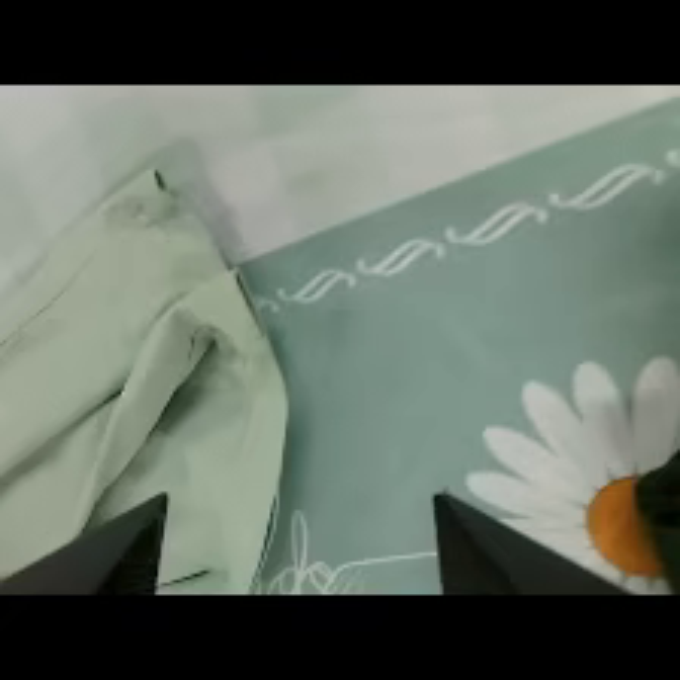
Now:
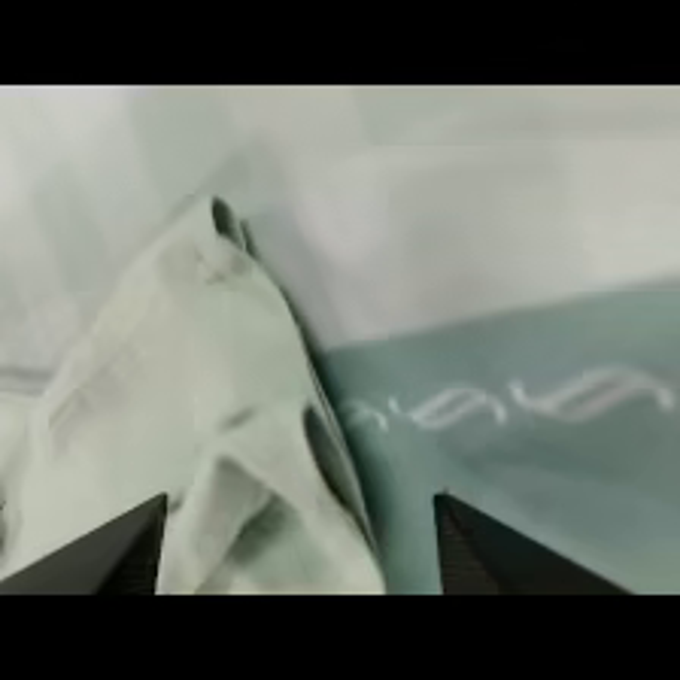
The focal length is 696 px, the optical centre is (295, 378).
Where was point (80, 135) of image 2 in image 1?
[34, 138]
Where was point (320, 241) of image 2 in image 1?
[232, 191]
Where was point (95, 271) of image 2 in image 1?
[34, 245]
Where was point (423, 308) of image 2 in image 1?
[301, 223]
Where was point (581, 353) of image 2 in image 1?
[392, 232]
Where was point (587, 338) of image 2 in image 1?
[394, 222]
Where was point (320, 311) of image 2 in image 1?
[231, 239]
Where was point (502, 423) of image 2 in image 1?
[352, 287]
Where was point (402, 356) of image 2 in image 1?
[288, 258]
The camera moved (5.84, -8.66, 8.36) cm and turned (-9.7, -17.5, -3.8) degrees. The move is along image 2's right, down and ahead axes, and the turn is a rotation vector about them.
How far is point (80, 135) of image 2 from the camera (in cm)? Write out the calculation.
In image 1: (34, 138)
Lens distortion: small
Without the rotation = (34, 138) rotated by (9.7, 17.5, 3.8) degrees = (268, 6)
Parallax in x = 268 - 80 = 188 px
Pixels from centre = 268 - 295 = -27 px
Depth = (focal length * move right - pixels from centre * move ahead) / parallax = (696 * 5.84 - (-27) * 8.36) / 188 = (4064.64 - (-225.72)) / 188 = 4290.36 / 188 = 22.8 cm
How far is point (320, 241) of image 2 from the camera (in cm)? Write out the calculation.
In image 1: (232, 191)
Lens distortion: small
Without the rotation = (232, 191) rotated by (9.7, 17.5, 3.8) degrees = (468, 54)
Parallax in y = 54 - 241 = -187 px
Pixels from centre = 54 - 378 = -324 px
Depth = (focal length * move down - pixels from centre * move ahead) / parallax = (696 * (-8.66) - (-324) * 8.36) / (-187) = (-6027.36 - (-2708.64)) / (-187) = -3318.72 / (-187) = 17.7 cm
